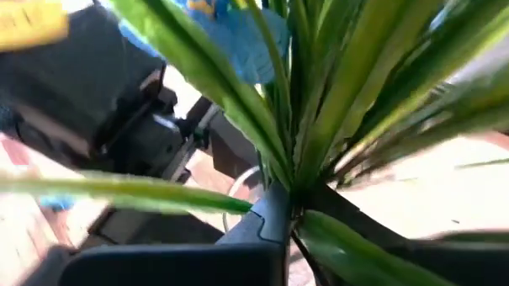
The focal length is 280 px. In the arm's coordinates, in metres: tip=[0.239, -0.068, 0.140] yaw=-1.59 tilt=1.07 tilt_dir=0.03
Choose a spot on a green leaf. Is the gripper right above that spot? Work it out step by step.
Green leaf: at (376, 272)
Spot straight below the gripper: (302, 189)
Offset right in the picture ≈ 0.010 m
Offset up in the picture ≈ -0.045 m
Picture right, in the arm's axes = (cos(yaw), sin(yaw)) = (cos(-1.59), sin(-1.59)) = (-0.019, -1.000)
Picture up, in the arm's axes = (-sin(yaw), cos(yaw)) = (1.000, -0.019)
Move = offset right * picture right + offset up * picture up = 0.010 * (-0.019, -1.000) + (-0.045) * (1.000, -0.019) = (-0.045, -0.009) m
Target = tip + move = (0.239, -0.068) + (-0.045, -0.009) = (0.194, -0.077) m
Distance to move = sqrt((-0.045)^2 + (-0.009)^2) = 0.046 m
Lined up (within 0.02 m)? 0.046 >= 0.02, so no
